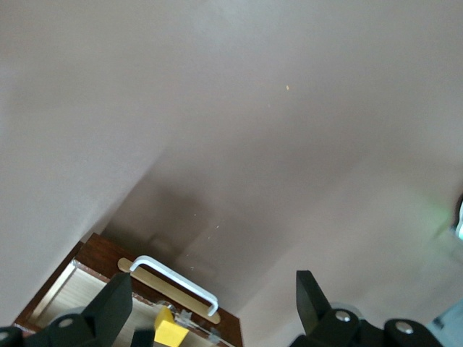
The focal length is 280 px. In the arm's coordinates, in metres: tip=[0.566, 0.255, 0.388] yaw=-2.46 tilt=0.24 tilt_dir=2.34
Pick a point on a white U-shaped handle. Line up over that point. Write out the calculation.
White U-shaped handle: pixel (143, 259)
Going straight down, the gripper lands at: (220, 134)
Gap right in the picture ≈ -0.126 m
Gap up in the picture ≈ -0.170 m
Picture right, in the arm's axes = (cos(yaw), sin(yaw)) = (cos(-2.46), sin(-2.46)) = (-0.777, -0.630)
Picture up, in the arm's axes = (-sin(yaw), cos(yaw)) = (0.630, -0.777)
Move = gap right · picture right + gap up · picture up = -0.126 · (-0.777, -0.630) + (-0.170) · (0.630, -0.777) = (-0.009, 0.211) m
Target = tip + move = (0.566, 0.255) + (-0.009, 0.211) = (0.557, 0.466) m
Length of the move = √((-0.009)² + 0.211²) = 0.211 m
Already lined up (within 0.02 m)? 0.211 ≥ 0.02, so no
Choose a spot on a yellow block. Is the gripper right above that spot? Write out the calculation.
Yellow block: pixel (169, 334)
Going straight down, the gripper lands at: (220, 134)
Gap right in the picture ≈ -0.091 m
Gap up in the picture ≈ -0.303 m
Picture right, in the arm's axes = (cos(yaw), sin(yaw)) = (cos(-2.46), sin(-2.46)) = (-0.777, -0.630)
Picture up, in the arm's axes = (-sin(yaw), cos(yaw)) = (0.630, -0.777)
Move = gap right · picture right + gap up · picture up = -0.091 · (-0.777, -0.630) + (-0.303) · (0.630, -0.777) = (-0.120, 0.293) m
Target = tip + move = (0.566, 0.255) + (-0.120, 0.293) = (0.446, 0.548) m
Length of the move = √((-0.120)² + 0.293²) = 0.317 m
Lined up (within 0.02 m)? 0.317 ≥ 0.02, so no
